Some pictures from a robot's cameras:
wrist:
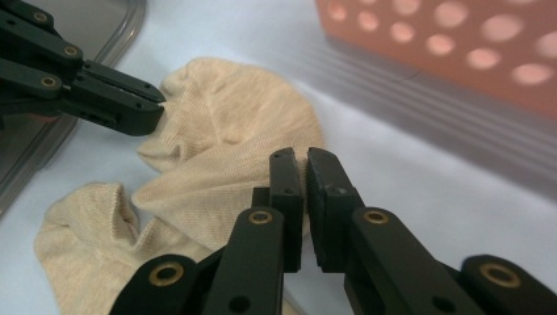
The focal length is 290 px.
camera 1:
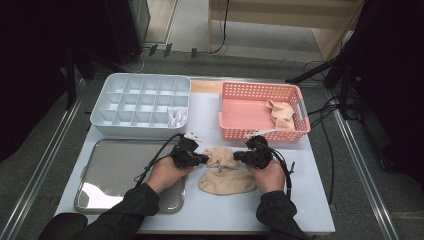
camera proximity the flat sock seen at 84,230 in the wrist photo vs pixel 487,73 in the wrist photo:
Pixel 487,73 in the wrist photo.
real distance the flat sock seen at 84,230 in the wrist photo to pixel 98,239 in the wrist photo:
0.4 inches.
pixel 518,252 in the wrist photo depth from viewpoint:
3.9 inches.
